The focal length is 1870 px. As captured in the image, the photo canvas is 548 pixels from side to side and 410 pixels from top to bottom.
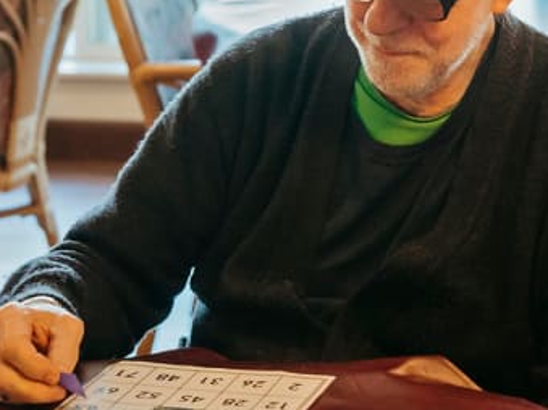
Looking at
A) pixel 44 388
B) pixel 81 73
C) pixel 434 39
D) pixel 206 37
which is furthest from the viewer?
pixel 81 73

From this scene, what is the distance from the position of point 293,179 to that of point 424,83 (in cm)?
17

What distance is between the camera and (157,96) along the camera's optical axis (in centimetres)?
341

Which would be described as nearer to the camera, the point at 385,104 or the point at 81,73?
the point at 385,104

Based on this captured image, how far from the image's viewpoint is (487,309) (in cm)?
184

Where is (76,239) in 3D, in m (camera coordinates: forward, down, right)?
(1.94, 0.04, -0.20)

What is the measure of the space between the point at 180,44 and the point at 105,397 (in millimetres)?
2210

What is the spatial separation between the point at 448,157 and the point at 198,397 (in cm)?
44

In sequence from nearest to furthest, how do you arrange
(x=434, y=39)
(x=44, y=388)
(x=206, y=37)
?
(x=44, y=388), (x=434, y=39), (x=206, y=37)

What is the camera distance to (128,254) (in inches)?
76.4

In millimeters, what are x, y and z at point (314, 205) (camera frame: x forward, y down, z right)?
(1921, 1, 42)

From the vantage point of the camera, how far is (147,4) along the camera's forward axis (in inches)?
142

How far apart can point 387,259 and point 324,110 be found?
7.1 inches

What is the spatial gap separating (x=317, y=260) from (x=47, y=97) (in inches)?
84.2

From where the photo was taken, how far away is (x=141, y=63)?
3393mm

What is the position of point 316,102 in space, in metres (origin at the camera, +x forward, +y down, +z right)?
(1.94, -0.11, 0.04)

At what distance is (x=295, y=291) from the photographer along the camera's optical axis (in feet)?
6.28

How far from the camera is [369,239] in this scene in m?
1.91

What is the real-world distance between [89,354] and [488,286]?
0.40 metres

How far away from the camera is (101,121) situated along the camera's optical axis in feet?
19.3

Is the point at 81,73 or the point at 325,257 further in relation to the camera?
the point at 81,73

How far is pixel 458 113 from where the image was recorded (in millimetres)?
1885

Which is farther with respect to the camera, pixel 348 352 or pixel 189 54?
pixel 189 54
